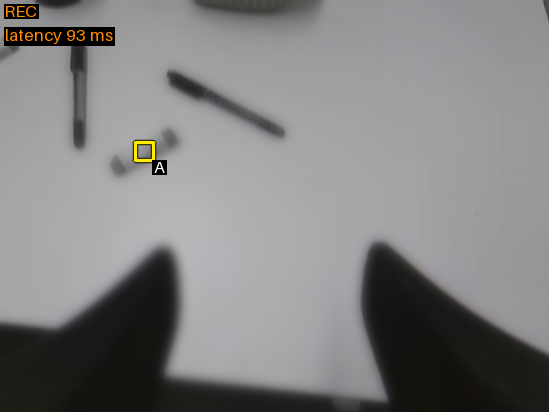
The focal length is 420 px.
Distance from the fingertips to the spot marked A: 11.7 inches.
